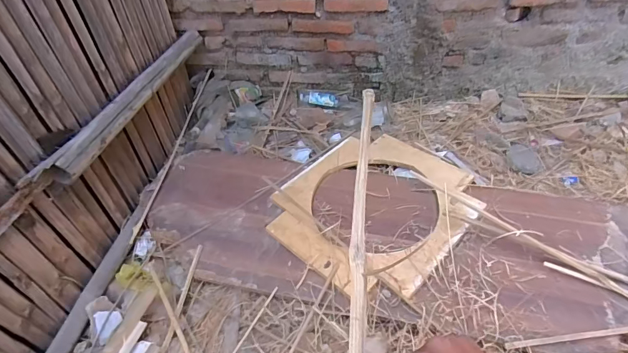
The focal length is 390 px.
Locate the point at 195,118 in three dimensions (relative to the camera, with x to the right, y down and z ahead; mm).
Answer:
(-410, -201, 1335)

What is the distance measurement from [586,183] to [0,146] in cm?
136.9

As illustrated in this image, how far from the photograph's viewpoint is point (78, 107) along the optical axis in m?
0.898

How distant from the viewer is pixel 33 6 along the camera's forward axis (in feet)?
2.547

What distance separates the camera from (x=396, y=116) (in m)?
1.330

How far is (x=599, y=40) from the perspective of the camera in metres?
1.221

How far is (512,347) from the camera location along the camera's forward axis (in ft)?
2.388

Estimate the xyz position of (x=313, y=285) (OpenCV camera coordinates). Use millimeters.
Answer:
(-2, 239, 851)

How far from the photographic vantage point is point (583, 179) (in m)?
1.058

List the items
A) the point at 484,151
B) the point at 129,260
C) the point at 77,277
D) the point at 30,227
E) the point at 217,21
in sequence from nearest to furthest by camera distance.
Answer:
the point at 30,227 < the point at 77,277 < the point at 129,260 < the point at 484,151 < the point at 217,21

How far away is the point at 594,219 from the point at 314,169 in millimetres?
704

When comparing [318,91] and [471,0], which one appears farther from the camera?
[318,91]

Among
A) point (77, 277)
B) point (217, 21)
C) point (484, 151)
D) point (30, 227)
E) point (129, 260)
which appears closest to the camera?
point (30, 227)

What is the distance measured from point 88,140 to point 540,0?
131.3 centimetres

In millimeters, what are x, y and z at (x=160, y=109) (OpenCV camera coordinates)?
(-485, -212, 1220)

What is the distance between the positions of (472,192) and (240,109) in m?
0.810

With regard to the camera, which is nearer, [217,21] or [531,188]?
[531,188]

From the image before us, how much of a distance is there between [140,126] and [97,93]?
186mm

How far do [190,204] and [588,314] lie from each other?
97.1 centimetres

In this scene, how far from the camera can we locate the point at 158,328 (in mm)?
868

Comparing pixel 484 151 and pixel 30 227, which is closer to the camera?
pixel 30 227

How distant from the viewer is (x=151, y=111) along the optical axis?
1174 millimetres

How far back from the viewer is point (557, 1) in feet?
3.853
